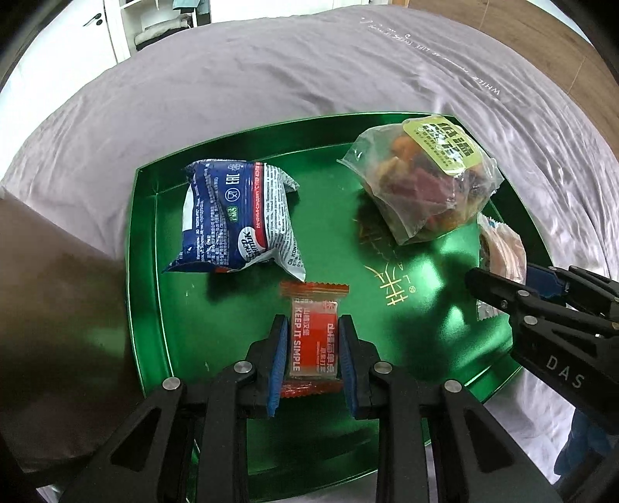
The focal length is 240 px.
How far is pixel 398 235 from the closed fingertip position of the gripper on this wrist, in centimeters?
7.3

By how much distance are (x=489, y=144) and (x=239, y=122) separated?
0.891 ft

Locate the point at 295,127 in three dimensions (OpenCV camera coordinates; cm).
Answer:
(-1.0, -9.9, 15.9)

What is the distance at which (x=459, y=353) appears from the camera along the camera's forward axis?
0.405 feet

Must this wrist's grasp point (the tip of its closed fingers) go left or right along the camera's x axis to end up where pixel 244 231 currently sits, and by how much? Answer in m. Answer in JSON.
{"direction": "left", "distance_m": 0.031}

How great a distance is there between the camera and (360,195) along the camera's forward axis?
164mm

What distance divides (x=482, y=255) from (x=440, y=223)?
0.045m

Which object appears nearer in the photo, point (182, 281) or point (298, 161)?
point (182, 281)

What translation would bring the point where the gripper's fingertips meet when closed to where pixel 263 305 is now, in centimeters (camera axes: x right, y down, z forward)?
(-2.6, -0.9, 0.2)

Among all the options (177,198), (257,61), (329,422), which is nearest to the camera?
(329,422)

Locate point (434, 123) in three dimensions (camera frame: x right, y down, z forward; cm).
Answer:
(7.3, -8.0, 10.8)

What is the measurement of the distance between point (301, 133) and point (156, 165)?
0.113 metres

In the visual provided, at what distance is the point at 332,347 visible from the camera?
109mm

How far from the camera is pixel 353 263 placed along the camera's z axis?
0.475 ft

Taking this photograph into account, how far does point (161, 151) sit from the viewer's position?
16.4 cm

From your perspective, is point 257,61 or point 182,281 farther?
point 257,61

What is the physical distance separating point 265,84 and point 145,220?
19.1 cm

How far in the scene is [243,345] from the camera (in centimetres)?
12.3

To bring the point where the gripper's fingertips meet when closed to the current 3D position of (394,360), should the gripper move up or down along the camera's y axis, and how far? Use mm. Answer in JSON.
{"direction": "down", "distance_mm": 23}

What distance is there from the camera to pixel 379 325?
130 millimetres

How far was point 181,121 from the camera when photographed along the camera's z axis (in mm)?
180

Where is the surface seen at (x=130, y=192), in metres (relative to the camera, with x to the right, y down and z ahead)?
(-0.148, -0.056, 0.149)

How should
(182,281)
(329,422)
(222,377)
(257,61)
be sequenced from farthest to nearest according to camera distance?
(257,61) > (182,281) > (329,422) > (222,377)

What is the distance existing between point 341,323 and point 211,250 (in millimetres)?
72

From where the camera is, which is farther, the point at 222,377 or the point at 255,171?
the point at 255,171

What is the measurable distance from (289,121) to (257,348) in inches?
5.92

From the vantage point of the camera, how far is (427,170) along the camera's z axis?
10.4cm
